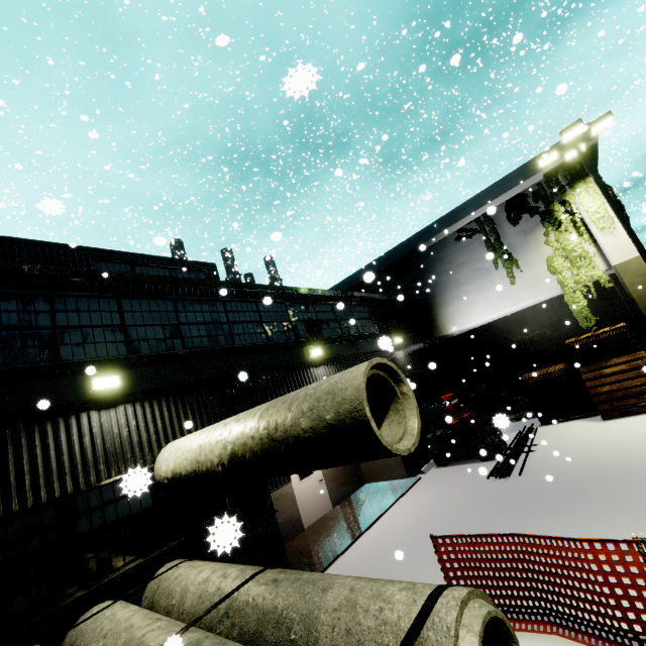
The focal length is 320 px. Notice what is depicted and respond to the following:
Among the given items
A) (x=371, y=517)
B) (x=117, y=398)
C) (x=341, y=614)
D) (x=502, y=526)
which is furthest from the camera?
(x=371, y=517)

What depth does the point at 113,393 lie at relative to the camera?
638 cm

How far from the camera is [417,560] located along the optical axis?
6.69 m

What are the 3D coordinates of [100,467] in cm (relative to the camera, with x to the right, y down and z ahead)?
(-398, 259, 577)

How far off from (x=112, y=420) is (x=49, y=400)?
41.4 inches

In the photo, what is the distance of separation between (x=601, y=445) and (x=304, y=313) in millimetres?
9808

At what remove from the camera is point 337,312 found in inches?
526

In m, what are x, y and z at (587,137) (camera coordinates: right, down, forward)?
(10.87, -7.60, 13.25)

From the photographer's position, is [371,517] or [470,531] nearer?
[470,531]

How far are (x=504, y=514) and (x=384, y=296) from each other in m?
10.7

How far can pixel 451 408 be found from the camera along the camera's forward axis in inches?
599

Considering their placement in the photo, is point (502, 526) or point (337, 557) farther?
point (337, 557)

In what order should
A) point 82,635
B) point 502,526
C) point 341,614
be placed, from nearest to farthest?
1. point 341,614
2. point 82,635
3. point 502,526

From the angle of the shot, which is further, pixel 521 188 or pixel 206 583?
pixel 521 188

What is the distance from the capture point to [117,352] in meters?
6.85

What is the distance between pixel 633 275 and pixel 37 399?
19000 millimetres

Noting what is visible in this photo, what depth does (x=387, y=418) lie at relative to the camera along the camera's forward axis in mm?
3984

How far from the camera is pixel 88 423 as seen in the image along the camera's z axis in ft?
19.4

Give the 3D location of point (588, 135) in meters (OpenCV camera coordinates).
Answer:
(10.89, -7.67, 13.23)

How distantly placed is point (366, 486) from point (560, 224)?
1429 cm

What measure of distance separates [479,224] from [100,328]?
17051 mm

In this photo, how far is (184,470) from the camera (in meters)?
5.56

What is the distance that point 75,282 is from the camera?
668 cm
